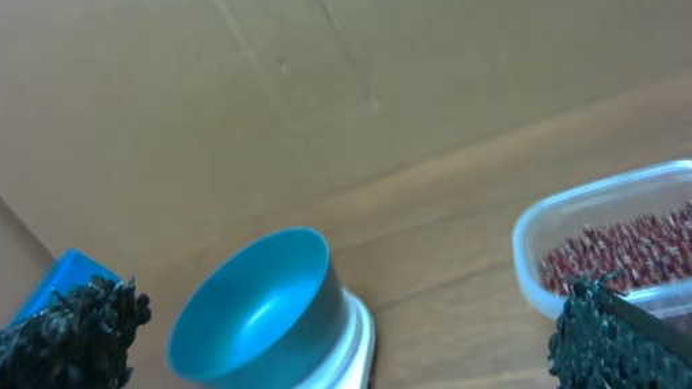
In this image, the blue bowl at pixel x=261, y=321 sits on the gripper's left.
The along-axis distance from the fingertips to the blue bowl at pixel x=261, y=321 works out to 26.5 centimeters.
